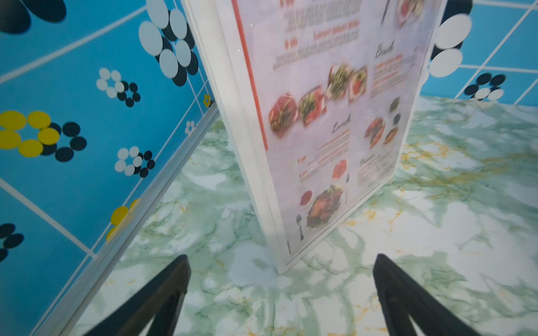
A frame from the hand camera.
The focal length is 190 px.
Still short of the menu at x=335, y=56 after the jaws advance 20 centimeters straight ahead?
No.
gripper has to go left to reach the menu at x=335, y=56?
No.
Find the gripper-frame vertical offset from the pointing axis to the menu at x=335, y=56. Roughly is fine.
Looks like 9 centimeters up.
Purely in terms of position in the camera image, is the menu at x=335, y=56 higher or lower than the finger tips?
The menu at x=335, y=56 is higher in the camera image.
